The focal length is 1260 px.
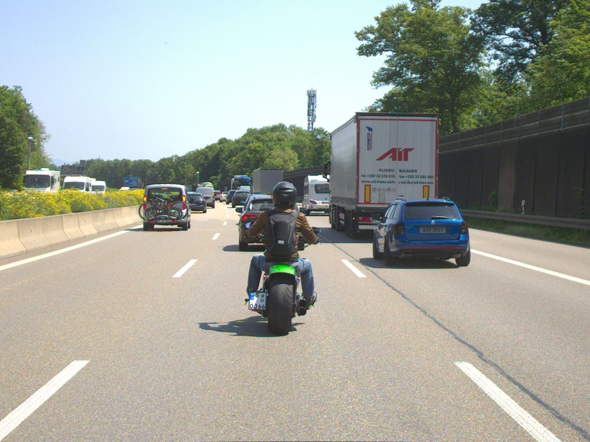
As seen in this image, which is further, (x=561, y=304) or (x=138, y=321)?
(x=561, y=304)

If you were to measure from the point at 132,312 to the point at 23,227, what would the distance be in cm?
1511

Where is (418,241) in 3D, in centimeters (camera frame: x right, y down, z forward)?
(252, 41, 2578)

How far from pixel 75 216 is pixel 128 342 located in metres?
26.1

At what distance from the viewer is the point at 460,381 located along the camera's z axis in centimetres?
1039

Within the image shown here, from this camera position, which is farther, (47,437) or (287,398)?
(287,398)

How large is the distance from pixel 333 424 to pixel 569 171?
140ft

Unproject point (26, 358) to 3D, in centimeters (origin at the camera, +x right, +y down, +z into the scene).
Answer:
(-244, 125, 1149)

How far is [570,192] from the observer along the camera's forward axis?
1945 inches

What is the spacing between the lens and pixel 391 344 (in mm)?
12846

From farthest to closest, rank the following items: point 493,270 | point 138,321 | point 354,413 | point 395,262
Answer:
point 395,262 → point 493,270 → point 138,321 → point 354,413

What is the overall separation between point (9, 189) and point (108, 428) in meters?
23.2

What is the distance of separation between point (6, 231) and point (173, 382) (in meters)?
19.2

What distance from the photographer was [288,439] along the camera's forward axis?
7920 mm

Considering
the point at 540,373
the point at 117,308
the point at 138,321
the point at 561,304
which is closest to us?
the point at 540,373

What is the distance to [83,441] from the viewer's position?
785 cm

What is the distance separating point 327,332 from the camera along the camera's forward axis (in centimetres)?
1388

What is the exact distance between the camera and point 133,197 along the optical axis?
5999cm

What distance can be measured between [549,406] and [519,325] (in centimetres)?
573

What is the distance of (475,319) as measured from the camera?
50.7ft

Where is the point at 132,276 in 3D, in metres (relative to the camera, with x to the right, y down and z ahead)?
(-2.95, 1.00, 23.05)

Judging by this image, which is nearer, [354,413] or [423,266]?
[354,413]

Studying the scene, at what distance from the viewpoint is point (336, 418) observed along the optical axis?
8.67m
